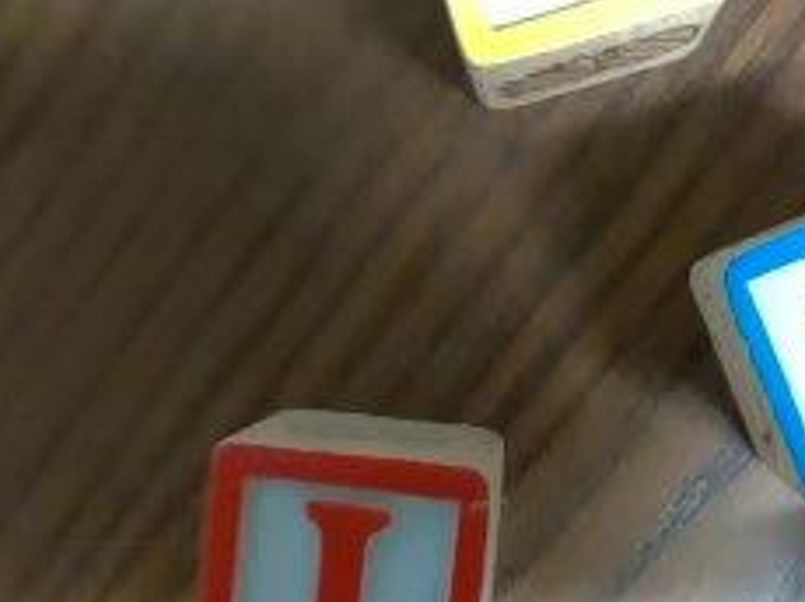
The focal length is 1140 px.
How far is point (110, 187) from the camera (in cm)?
15.0
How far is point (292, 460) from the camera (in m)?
0.119
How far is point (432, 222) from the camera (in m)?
0.149
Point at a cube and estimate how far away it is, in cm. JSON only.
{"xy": [355, 495], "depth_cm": 11.9}
